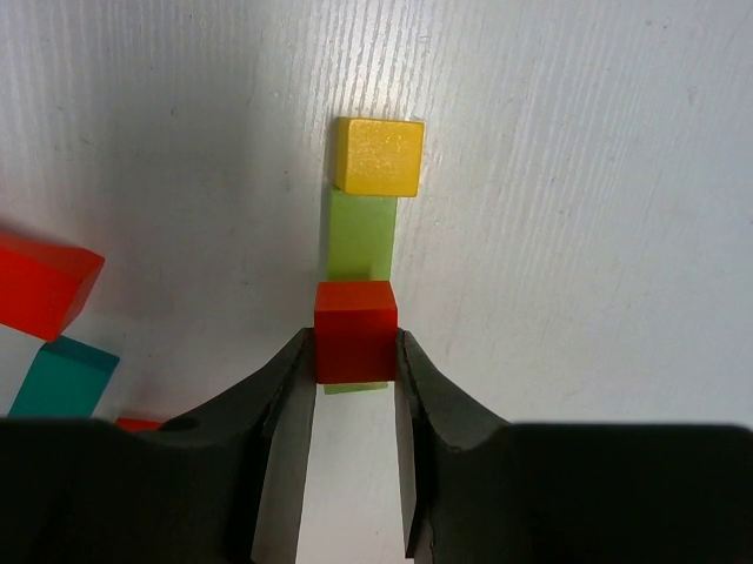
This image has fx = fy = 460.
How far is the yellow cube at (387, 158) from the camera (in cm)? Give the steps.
Real span ≈ 2.9 cm
Edge pixels: (335, 155), (420, 160)
Span in pixels = √((420 − 335)² + (160 − 155)²) = 85 px
Distance = focal length × real span / span in pixels = 460 × 2.9 / 85 = 15.7 cm
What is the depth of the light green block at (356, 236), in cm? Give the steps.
Real span ≈ 2.5 cm
Edge pixels: (326, 233), (393, 240)
Span in pixels = √((393 − 326)² + (240 − 233)²) = 67 px
Distance = focal length × real span / span in pixels = 460 × 2.5 / 67 = 17.2 cm
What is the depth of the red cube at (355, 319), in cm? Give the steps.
Real span ≈ 3.5 cm
Edge pixels: (355, 281), (355, 382)
Span in pixels = 382 − 281 = 101 px
Distance = focal length × real span / span in pixels = 460 × 3.5 / 101 = 15.9 cm
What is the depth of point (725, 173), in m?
0.204
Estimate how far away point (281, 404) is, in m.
0.088
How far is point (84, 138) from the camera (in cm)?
15.2
